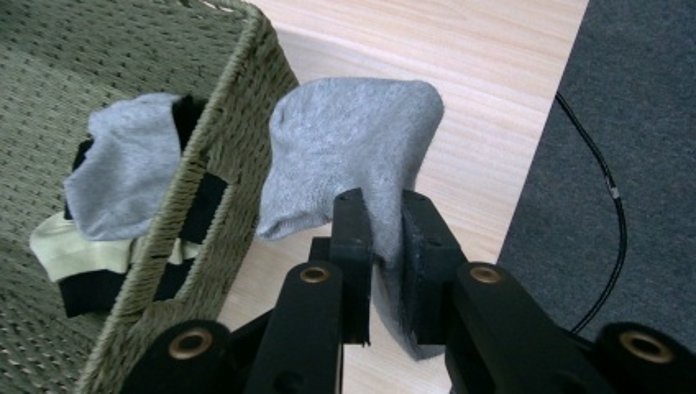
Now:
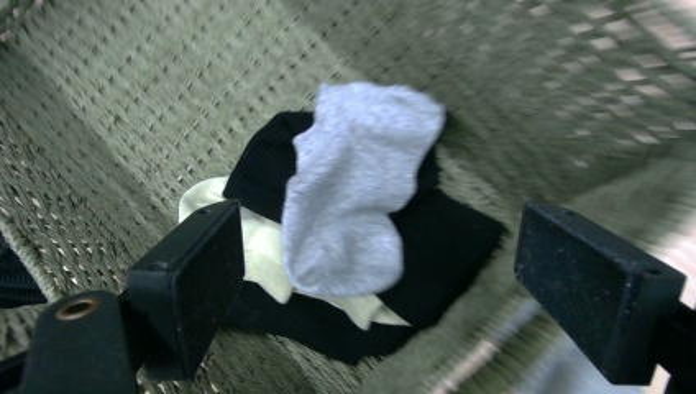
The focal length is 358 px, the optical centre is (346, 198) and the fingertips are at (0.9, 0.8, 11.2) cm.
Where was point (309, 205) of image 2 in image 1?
[88, 187]
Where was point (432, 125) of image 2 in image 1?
[165, 108]
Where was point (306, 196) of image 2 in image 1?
[79, 181]
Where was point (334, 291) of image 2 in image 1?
[118, 234]
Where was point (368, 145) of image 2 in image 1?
[132, 138]
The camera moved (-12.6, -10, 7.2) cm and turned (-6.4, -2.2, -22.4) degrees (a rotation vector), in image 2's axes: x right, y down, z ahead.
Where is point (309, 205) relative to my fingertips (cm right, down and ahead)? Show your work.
Same point in image 1: (88, 187)
Lens distortion: small
Corrected for the turn = (88, 187) rotated by (6.4, 2.2, 22.4) degrees = (133, 53)
Shift in x = 133 - 309 = -176 px
Pixels from centre = 133 - 346 = -213 px
Depth = (focal length * move right - pixels from centre * move ahead) / shift = (358 * (-12.6) - (-213) * 7.2) / (-176) = (-4510.8 - (-1533.6)) / (-176) = -2977.2 / (-176) = 16.9 cm
Right of the camera = (x - centre x) * depth / focal length = (309 - 346) * 16.9 / 358 = -1.7 cm
Down from the camera = (y - centre y) * depth / focal length = (205 - 198) * 16.9 / 358 = 0.3 cm
Offset = (right, down, depth) - fingertips = (-1.7, 0.3, 16.9) - (0.9, 0.8, 11.2) = (-2.6, -0.5, 5.7) cm
Would the fingertips close on that exact spot? no
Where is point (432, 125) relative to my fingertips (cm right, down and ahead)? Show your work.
Same point in image 1: (165, 108)
Lens distortion: small
Corrected for the turn = (165, 108) rotated by (6.4, 2.2, 22.4) degrees = (231, 4)
Shift in x = 231 - 432 = -201 px
Pixels from centre = 231 - 346 = -115 px
Depth = (focal length * move right - pixels from centre * move ahead) / shift = (358 * (-12.6) - (-115) * 7.2) / (-201) = (-4510.8 - (-828)) / (-201) = -3682.8 / (-201) = 18.3 cm
Right of the camera = (x - centre x) * depth / focal length = (432 - 346) * 18.3 / 358 = 4.4 cm
Down from the camera = (y - centre y) * depth / focal length = (125 - 198) * 18.3 / 358 = -3.7 cm
Offset = (right, down, depth) - fingertips = (4.4, -3.7, 18.3) - (0.9, 0.8, 11.2) = (3.5, -4.5, 7.1) cm
Would the fingertips close on that exact spot? no
